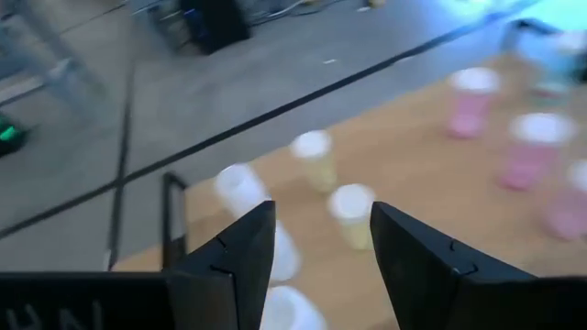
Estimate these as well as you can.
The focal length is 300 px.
L/R of the pale yellow bottle at (351, 200) w.r.t. gripper: right
remaining gripper advance to the pale yellow bottle at (351, 200) (centimetres): 8.5
